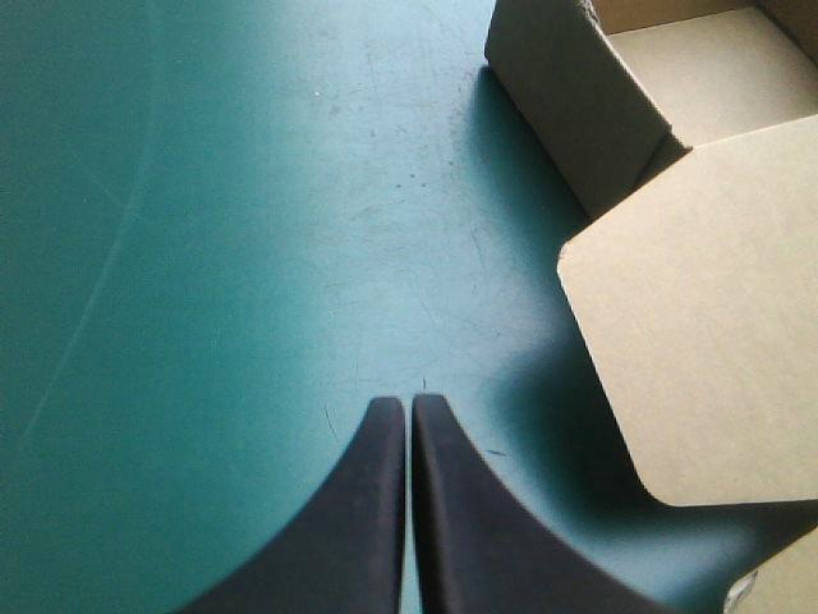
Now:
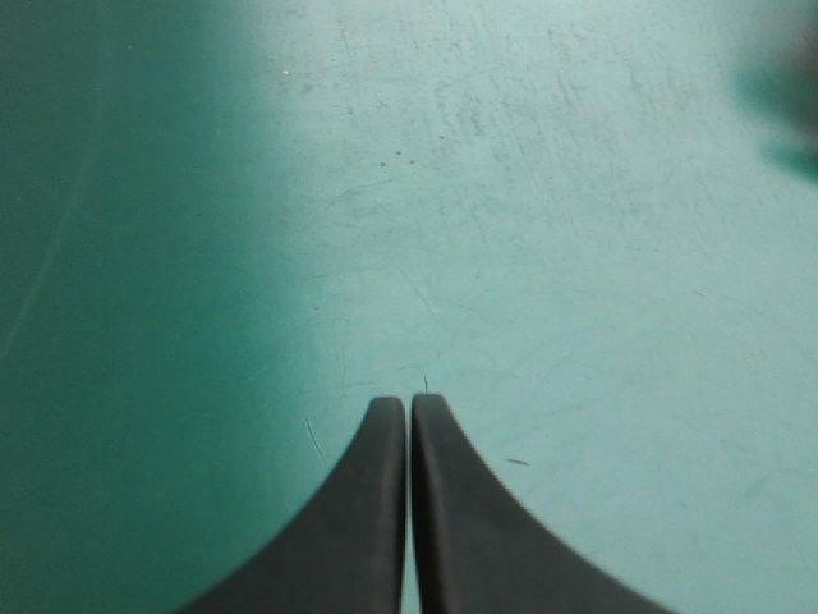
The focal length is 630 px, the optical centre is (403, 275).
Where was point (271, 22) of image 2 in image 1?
[305, 42]
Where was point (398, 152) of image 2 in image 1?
[412, 175]
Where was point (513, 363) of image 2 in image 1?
[497, 370]
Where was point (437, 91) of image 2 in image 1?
[450, 118]
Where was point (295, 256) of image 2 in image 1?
[320, 265]
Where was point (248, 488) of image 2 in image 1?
[276, 459]
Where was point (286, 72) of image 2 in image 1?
[317, 92]
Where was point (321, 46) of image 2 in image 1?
[349, 69]
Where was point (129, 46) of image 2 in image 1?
[178, 60]
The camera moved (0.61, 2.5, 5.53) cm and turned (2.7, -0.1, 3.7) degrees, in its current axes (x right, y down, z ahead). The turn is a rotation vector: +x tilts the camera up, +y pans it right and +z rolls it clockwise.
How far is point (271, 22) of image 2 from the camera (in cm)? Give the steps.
Match in image 1: (305, 42)
Lens distortion: small
Without the rotation = (305, 42) rotated by (-2.7, 0.1, -3.7) degrees = (294, 82)
Parallax in y = 82 − 22 = 60 px
Pixels from centre = 82 − 275 = -193 px
Depth = (focal length × move down − pixels from centre × move ahead) / parallax = (630 × 2.5 − (-193) × 5.53) / 60 = (1575 − (-1067.29)) / 60 = 2642.29 / 60 = 44.0 cm
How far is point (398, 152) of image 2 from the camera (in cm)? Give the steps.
Match in image 1: (412, 175)
Lens distortion: small
Without the rotation = (412, 175) rotated by (-2.7, 0.1, -3.7) degrees = (408, 205)
Parallax in y = 205 − 152 = 53 px
Pixels from centre = 205 − 275 = -70 px
Depth = (focal length × move down − pixels from centre × move ahead) / parallax = (630 × 2.5 − (-70) × 5.53) / 53 = (1575 − (-387.1)) / 53 = 1962.1 / 53 = 37.0 cm
